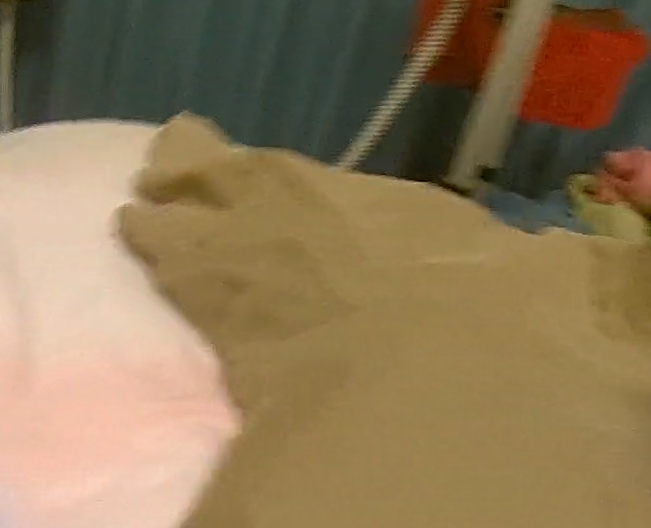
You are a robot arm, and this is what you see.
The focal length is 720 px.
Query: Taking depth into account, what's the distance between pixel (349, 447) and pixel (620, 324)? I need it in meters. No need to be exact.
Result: Around 0.24m.
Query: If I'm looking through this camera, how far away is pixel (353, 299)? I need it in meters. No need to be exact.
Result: Around 0.35m.
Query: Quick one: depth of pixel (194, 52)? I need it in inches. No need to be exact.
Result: Around 61in.
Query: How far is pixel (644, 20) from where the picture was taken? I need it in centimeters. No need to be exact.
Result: Around 133cm.
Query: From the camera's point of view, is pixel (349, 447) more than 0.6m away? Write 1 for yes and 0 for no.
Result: 0
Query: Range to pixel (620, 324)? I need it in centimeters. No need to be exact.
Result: Around 42cm.
